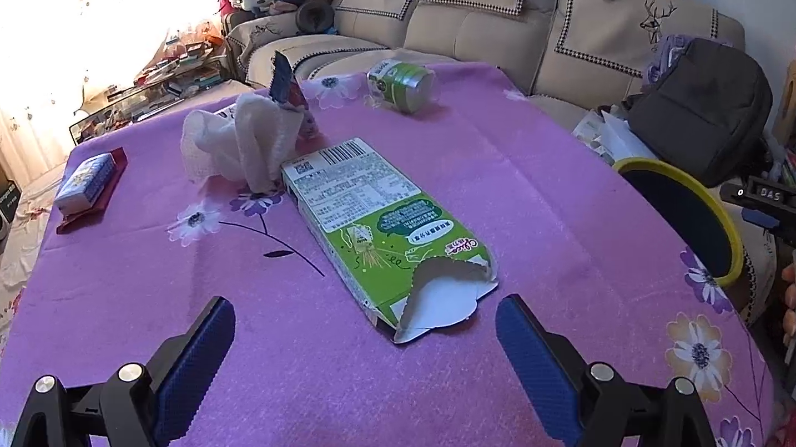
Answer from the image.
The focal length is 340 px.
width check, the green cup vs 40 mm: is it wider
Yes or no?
yes

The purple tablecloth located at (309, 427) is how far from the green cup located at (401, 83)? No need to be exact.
328 mm

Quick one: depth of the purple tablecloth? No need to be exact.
140 mm

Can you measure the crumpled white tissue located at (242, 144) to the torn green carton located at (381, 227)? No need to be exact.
130 mm

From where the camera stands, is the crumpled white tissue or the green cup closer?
the crumpled white tissue

